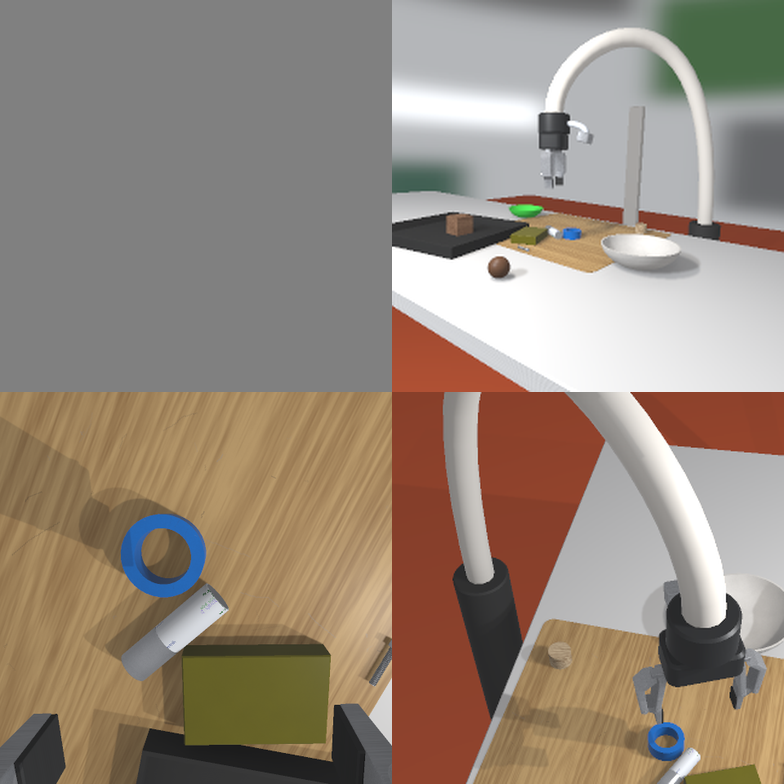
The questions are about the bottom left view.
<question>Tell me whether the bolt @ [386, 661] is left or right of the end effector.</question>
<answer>right</answer>
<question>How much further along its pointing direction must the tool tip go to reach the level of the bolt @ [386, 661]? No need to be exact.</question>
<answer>approx. 12 centimeters</answer>
